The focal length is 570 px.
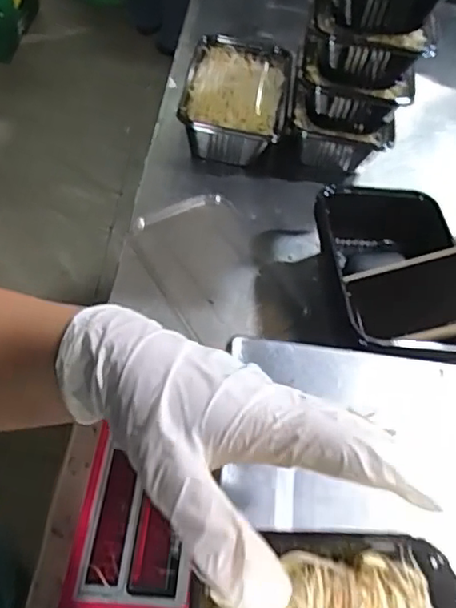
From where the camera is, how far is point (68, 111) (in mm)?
1985

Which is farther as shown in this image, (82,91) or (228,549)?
(82,91)

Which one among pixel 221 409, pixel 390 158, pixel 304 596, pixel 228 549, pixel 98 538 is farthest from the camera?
pixel 390 158

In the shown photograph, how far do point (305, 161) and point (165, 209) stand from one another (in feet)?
0.608

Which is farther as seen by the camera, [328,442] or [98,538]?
[98,538]

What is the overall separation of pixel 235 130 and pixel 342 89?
119mm

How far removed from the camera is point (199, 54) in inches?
26.84

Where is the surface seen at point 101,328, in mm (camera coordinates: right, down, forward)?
(-59, 11, 263)

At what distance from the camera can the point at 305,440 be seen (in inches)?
8.93

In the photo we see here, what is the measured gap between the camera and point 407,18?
48.4 cm

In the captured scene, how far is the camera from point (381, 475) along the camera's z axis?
0.730ft

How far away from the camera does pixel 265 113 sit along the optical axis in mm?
631

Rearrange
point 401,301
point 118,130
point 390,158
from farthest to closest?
1. point 118,130
2. point 390,158
3. point 401,301

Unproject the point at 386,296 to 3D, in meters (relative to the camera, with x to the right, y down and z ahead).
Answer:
(0.140, -0.008, 0.516)

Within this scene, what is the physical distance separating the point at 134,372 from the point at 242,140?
0.420 m

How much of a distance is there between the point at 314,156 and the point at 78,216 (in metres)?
1.169

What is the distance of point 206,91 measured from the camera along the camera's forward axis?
2.091 feet

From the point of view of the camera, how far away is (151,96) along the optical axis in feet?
6.421

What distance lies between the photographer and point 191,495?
22.0 centimetres

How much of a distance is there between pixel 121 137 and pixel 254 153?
1.427 meters

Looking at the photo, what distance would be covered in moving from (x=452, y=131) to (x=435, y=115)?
38 mm

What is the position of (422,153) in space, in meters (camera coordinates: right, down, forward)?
(0.251, -0.196, 0.735)
